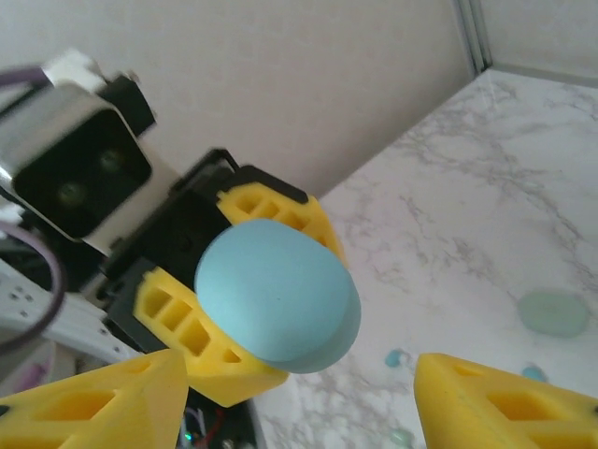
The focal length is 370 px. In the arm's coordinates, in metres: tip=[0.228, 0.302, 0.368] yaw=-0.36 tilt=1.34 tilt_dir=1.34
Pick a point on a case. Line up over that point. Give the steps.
Case: at (275, 295)
Spot straight below the gripper: below the image
Error right in the image: about -0.007 m
Error up in the image: about 0.023 m
Image right, in the arm's axes = (cos(yaw), sin(yaw)) = (cos(-0.36), sin(-0.36)) = (0.936, -0.352)
Image up, in the arm's axes = (-sin(yaw), cos(yaw)) = (0.352, 0.936)
Move = error right * image right + error up * image up = -0.007 * (0.936, -0.352) + 0.023 * (0.352, 0.936) = (0.002, 0.024) m
New position = tip + move = (0.228, 0.302) + (0.002, 0.024) = (0.230, 0.326) m
Distance to move = sqrt(0.002^2 + 0.024^2) = 0.024 m
Lined up before the move (within 0.02 m)? 0.024 >= 0.02, so no
